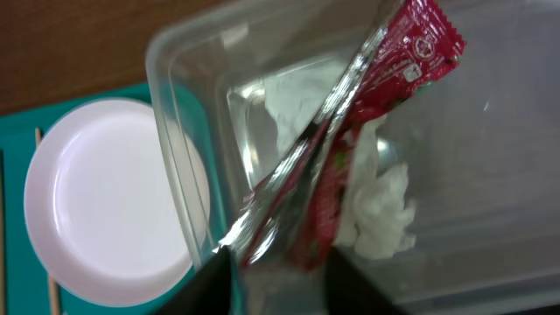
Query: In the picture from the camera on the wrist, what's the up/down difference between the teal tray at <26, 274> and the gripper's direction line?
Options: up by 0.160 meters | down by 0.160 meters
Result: down by 0.160 meters
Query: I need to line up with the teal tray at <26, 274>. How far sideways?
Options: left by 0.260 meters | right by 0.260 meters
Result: left by 0.260 meters
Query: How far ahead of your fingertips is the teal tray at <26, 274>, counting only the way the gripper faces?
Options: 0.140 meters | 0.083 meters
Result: 0.140 meters
